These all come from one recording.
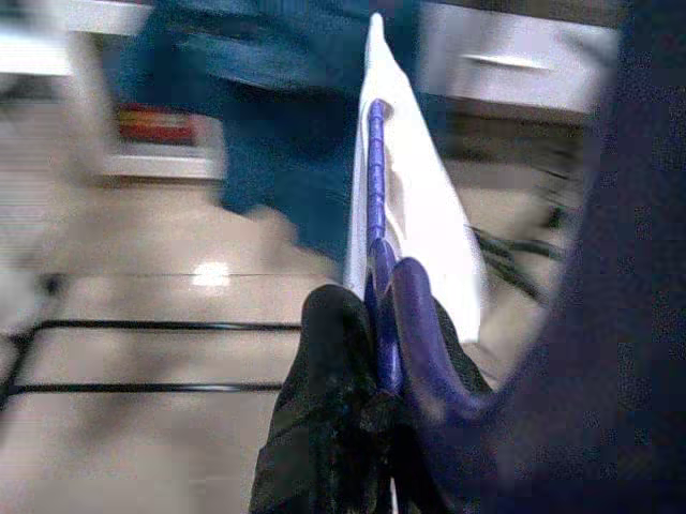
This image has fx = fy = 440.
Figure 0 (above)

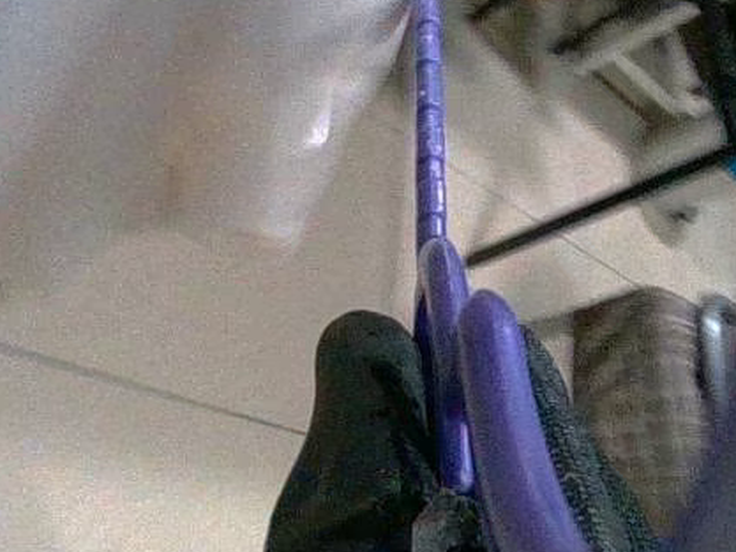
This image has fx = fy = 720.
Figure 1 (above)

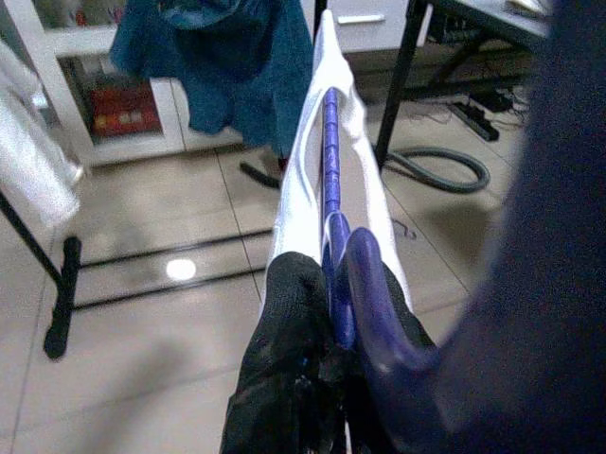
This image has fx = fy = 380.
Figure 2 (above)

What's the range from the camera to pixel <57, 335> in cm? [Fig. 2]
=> 89.2 cm
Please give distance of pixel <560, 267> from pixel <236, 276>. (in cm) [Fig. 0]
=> 104.6 cm
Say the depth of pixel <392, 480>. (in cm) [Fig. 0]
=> 6.4 cm
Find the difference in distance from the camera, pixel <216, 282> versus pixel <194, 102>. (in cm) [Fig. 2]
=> 23.7 cm
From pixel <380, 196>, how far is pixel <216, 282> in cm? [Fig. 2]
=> 94.3 cm
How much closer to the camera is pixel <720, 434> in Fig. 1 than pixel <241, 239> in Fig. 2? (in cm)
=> 109.5 cm
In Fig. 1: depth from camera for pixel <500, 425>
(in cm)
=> 6.6 cm
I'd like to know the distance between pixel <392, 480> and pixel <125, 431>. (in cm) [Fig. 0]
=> 90.5 cm
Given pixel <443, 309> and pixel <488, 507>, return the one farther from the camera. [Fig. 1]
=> Pixel <443, 309>
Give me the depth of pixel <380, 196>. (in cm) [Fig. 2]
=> 14.7 cm
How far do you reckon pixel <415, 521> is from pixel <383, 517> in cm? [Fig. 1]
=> 0.3 cm
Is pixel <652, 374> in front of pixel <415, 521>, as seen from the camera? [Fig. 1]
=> No
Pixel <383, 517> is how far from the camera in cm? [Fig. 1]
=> 6.2 cm
